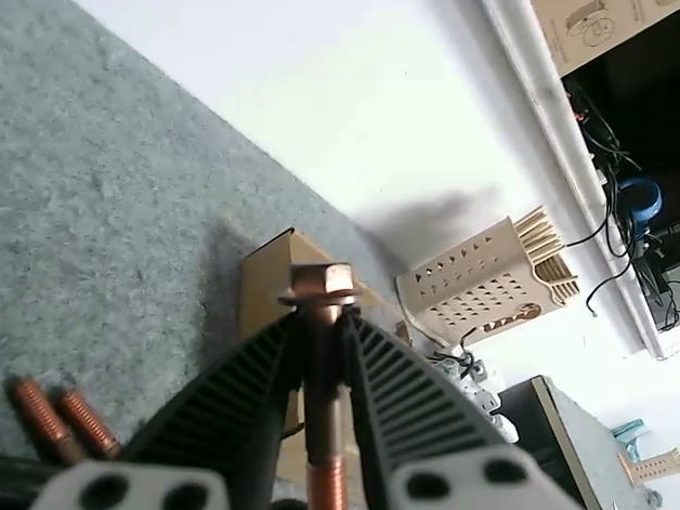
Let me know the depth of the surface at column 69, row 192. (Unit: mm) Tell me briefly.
The surface at column 69, row 192 lies at roughly 256 millimetres from the camera.
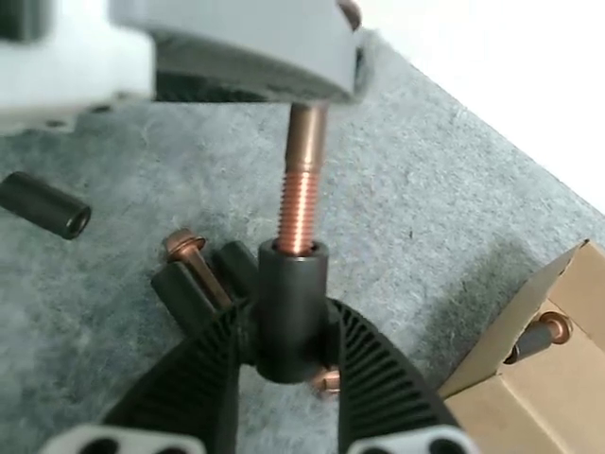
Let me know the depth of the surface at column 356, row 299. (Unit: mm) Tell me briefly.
The surface at column 356, row 299 lies at roughly 231 millimetres from the camera.
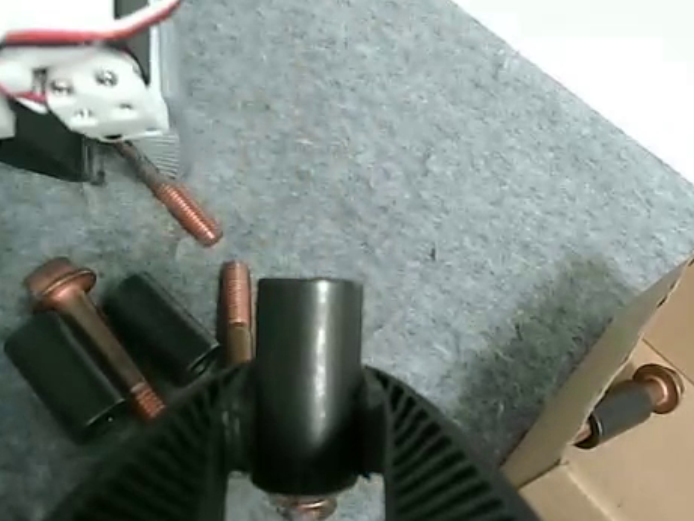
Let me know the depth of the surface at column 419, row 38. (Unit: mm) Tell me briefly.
The surface at column 419, row 38 lies at roughly 389 millimetres from the camera.
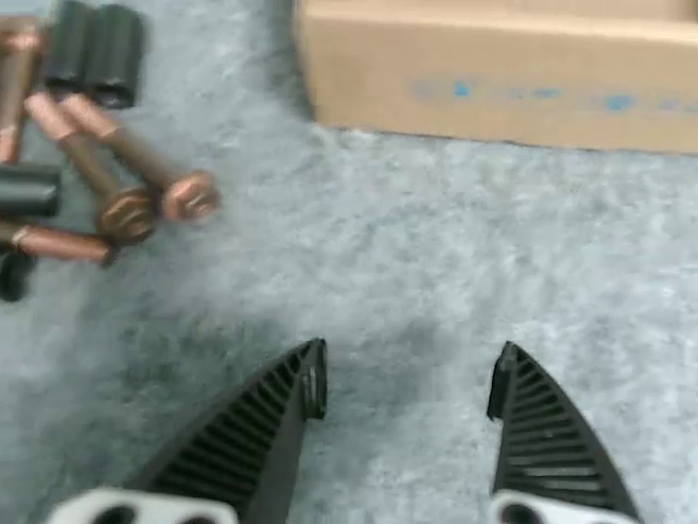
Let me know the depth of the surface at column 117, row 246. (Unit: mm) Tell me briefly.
The surface at column 117, row 246 lies at roughly 159 millimetres from the camera.
